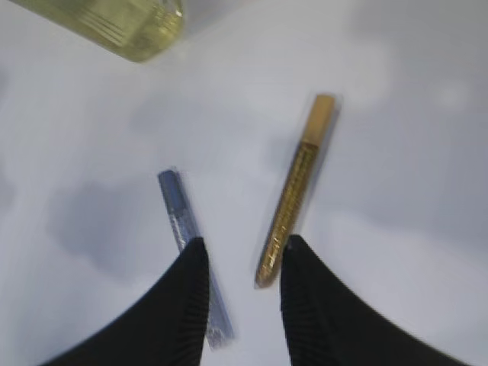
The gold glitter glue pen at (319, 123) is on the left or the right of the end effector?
Right.
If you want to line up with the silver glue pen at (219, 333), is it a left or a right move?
Left.
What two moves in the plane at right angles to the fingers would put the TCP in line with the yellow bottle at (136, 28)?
2.9 inches to the left, then 2.1 inches up.
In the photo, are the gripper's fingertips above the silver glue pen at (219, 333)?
Yes.
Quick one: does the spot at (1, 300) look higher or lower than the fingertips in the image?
Lower.
